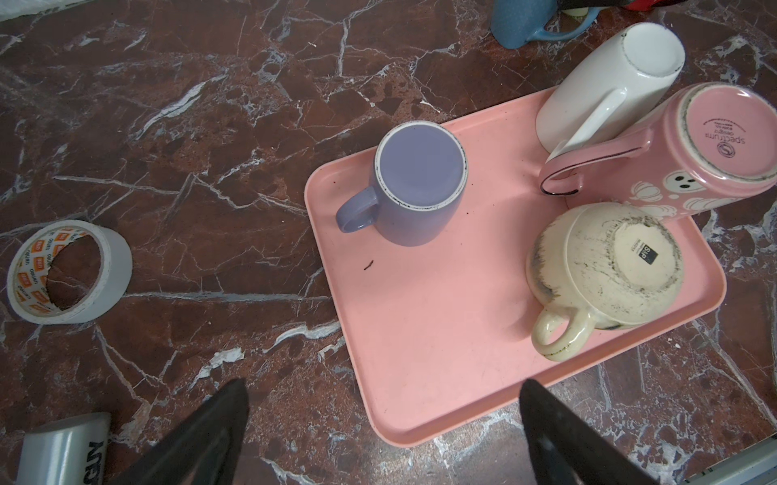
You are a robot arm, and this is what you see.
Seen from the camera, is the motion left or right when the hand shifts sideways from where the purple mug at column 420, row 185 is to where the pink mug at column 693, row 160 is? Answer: right
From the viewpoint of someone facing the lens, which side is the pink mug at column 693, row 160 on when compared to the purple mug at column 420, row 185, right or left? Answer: left
